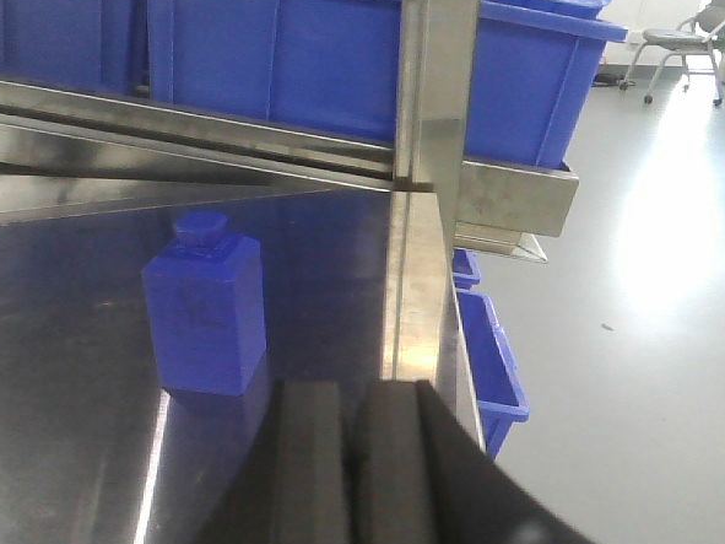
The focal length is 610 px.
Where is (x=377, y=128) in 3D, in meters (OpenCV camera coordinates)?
(0.016, -0.150, 0.627)

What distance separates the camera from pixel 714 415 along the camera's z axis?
141.9 cm

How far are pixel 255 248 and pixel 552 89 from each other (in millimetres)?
413

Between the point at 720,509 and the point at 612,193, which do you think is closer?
the point at 720,509

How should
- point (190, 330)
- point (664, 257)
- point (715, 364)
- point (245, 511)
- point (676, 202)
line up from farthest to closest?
point (676, 202) → point (664, 257) → point (715, 364) → point (190, 330) → point (245, 511)

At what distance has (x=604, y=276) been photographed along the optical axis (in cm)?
198.2

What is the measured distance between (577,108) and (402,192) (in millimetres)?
196

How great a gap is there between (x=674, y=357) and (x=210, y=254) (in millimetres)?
1611

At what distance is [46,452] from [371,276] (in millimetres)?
226

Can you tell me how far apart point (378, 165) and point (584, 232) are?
1855mm

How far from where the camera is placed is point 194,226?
0.965 feet

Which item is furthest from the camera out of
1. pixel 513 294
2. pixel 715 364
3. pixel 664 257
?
pixel 664 257

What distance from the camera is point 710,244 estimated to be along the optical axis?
7.224 ft

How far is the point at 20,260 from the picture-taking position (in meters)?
0.433

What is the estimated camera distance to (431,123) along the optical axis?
550 millimetres

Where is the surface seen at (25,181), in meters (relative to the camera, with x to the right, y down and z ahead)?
(-0.316, -0.085, 0.566)

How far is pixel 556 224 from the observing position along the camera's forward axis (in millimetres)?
637

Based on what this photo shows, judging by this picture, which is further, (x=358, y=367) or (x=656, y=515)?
(x=656, y=515)

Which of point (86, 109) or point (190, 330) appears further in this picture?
point (86, 109)

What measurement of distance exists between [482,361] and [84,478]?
0.854m

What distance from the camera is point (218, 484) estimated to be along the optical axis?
0.865 ft

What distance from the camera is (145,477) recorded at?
0.265 meters

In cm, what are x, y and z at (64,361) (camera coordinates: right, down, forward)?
(-16.3, 4.9, 33.3)
